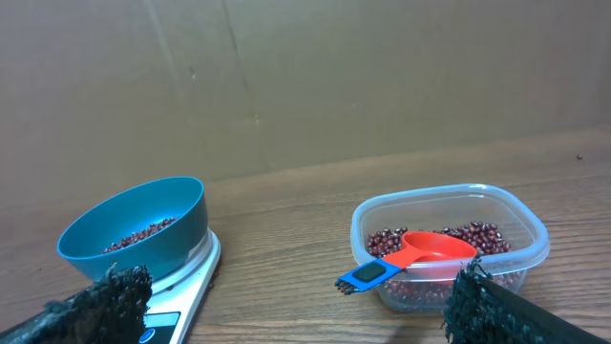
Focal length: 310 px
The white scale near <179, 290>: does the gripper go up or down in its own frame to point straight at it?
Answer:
down
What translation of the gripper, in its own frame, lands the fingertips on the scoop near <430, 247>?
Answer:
11.5 cm to the right; 10.9 cm down; 15.7 cm forward
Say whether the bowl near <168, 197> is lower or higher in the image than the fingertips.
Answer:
higher
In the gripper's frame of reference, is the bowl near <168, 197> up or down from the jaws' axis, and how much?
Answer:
14.8 cm down
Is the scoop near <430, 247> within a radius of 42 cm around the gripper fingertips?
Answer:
yes
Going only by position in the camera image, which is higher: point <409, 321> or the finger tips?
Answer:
the finger tips
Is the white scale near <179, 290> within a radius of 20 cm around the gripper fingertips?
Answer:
no
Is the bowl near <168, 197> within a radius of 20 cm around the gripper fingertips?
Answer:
no
